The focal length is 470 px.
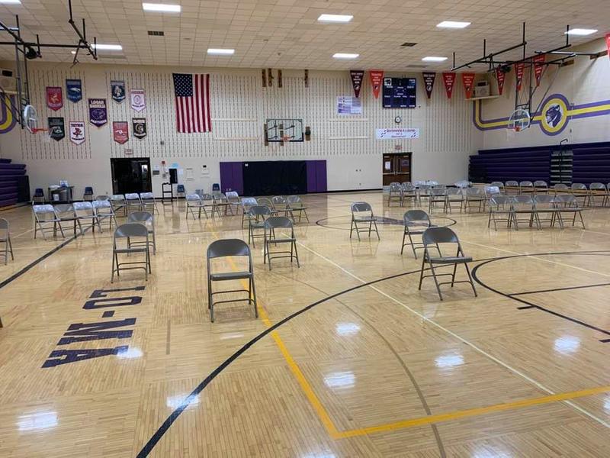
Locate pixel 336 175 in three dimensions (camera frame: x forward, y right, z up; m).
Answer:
(26.91, 1.83, 3.06)

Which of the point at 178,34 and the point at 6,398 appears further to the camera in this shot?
the point at 178,34

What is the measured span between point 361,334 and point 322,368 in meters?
0.88

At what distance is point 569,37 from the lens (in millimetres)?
19672

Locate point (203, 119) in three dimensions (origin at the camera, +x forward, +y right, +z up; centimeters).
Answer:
(2428, -531, 570)

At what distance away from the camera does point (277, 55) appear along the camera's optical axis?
21734 mm

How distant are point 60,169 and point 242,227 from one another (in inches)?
577

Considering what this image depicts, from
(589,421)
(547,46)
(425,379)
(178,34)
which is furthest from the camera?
(547,46)

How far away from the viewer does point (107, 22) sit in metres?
16.2

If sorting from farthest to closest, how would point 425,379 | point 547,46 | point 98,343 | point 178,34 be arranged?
point 547,46
point 178,34
point 98,343
point 425,379

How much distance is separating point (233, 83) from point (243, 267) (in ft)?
61.5

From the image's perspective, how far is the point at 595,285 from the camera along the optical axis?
648 centimetres

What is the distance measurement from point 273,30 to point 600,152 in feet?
47.9

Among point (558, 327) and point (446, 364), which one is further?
point (558, 327)

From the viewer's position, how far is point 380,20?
55.9ft

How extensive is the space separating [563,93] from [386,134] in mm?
9133

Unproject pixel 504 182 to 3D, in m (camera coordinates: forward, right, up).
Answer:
(25.67, 10.99, 2.58)

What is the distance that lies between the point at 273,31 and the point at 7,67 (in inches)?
521

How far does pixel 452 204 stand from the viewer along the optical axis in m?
18.3

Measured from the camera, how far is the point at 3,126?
71.8 feet

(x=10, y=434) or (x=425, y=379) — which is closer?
(x=10, y=434)

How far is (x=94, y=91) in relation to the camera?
74.9 feet

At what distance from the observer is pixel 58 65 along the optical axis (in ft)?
72.7
